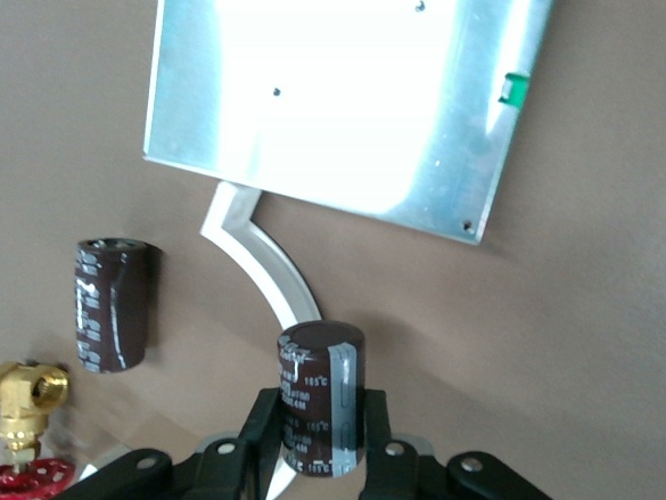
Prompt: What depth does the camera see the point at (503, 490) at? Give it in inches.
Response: 3.8 inches

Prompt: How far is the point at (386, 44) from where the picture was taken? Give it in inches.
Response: 5.5 inches

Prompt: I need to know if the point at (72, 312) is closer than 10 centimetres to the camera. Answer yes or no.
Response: no

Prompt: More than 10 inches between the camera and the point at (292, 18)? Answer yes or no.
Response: no

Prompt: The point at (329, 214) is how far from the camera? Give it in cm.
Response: 19.5 centimetres

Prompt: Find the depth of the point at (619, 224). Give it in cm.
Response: 16.3 centimetres

